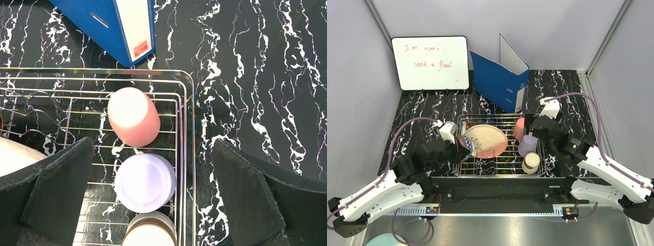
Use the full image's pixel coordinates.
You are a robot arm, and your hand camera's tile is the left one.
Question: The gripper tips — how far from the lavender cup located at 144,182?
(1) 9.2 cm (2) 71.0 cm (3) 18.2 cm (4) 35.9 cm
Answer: 1

